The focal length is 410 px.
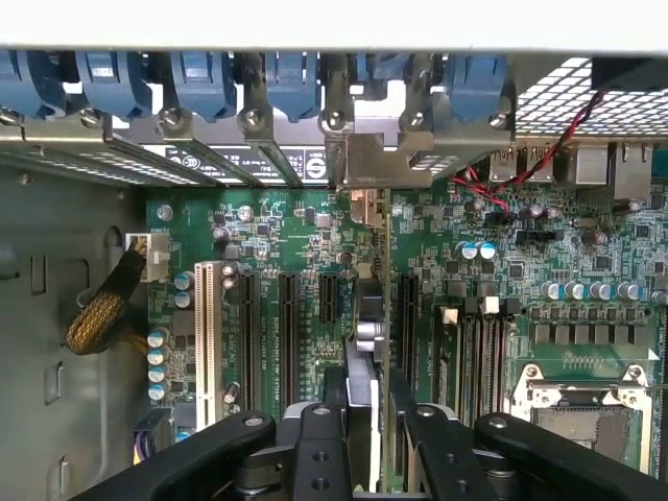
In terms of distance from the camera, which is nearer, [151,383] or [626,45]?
[626,45]

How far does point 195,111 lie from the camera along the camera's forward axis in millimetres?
95

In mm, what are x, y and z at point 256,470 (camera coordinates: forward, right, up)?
(94, -18, -50)

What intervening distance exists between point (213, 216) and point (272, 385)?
94 millimetres

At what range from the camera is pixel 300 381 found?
0.714ft

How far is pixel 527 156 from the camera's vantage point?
0.196m

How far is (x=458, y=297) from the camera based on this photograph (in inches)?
8.41

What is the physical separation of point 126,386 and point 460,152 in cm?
19.1

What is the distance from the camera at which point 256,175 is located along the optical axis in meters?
0.180

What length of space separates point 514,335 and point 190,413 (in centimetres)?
17.5

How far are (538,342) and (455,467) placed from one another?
6.20 inches

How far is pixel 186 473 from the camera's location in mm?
82

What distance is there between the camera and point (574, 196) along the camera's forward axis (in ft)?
0.693

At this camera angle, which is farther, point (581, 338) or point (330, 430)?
point (581, 338)

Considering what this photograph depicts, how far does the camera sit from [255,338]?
0.701ft

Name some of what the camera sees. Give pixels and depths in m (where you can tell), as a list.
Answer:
- processor socket (585,406): 0.215 m
- gpu (373,313)
- braided yellow cable (104,309)

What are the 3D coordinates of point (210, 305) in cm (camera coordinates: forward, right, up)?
(20.3, -6.1, -2.5)

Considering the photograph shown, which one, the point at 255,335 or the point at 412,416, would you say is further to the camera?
the point at 255,335
